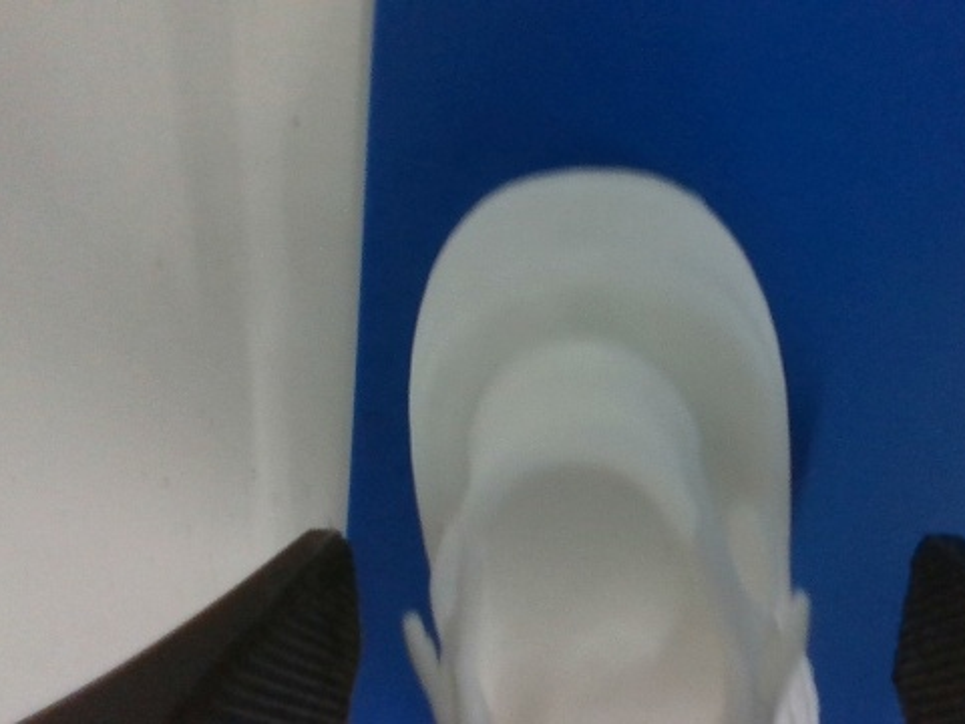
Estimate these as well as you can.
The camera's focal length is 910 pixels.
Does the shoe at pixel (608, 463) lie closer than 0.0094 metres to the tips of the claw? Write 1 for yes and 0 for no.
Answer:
0
